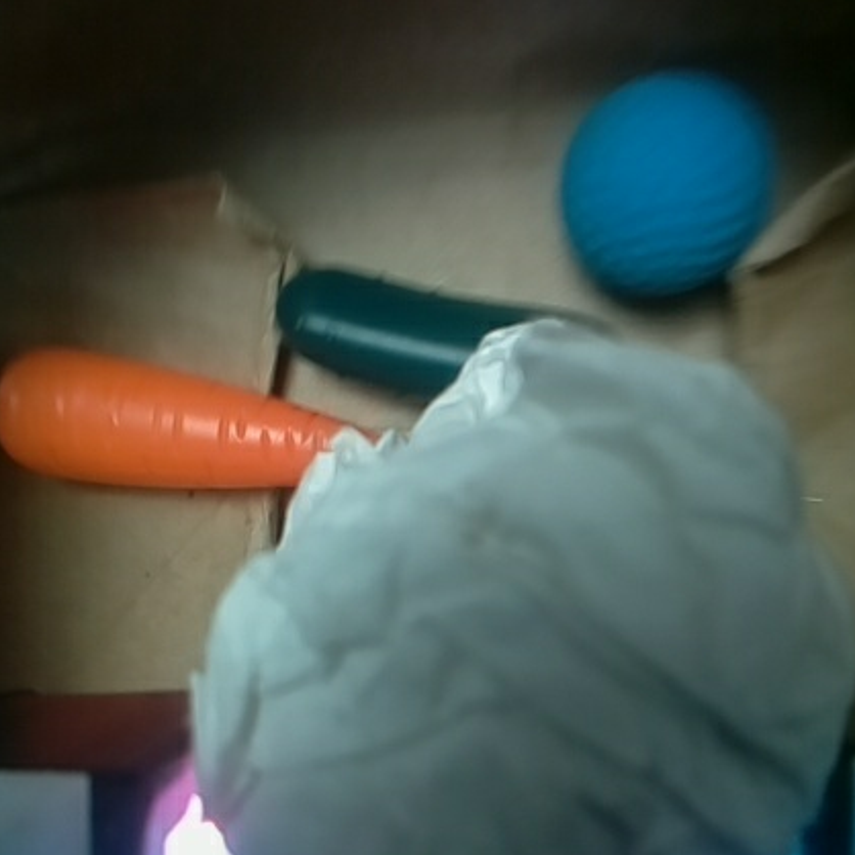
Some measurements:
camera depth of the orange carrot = 140 mm
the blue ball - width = 38 mm
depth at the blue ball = 118 mm
